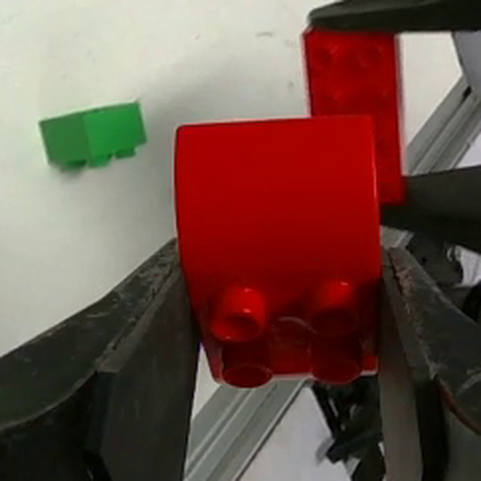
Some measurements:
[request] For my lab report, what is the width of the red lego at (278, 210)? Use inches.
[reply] 1.3 in
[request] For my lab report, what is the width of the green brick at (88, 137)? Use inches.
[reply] 0.9 in
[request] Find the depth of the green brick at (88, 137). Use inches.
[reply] 12.8 in
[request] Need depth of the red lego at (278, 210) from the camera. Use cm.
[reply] 12.7 cm
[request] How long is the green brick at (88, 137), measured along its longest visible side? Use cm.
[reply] 4.4 cm
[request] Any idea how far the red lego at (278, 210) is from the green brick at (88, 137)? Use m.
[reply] 0.220 m
